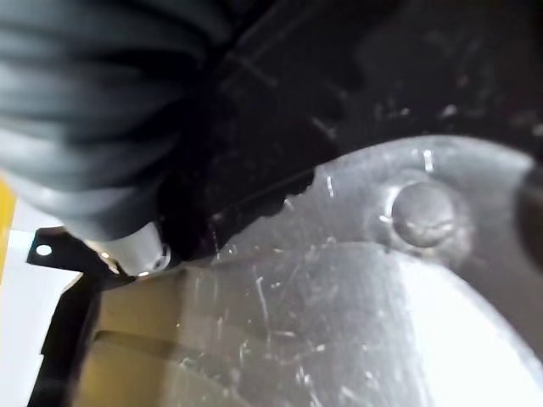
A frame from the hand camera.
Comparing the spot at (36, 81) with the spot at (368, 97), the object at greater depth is the spot at (368, 97).
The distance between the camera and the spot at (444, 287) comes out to 67 mm.
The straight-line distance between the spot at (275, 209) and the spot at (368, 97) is 41 mm.
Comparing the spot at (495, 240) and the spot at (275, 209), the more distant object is the spot at (275, 209).
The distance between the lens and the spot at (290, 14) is 61 mm.
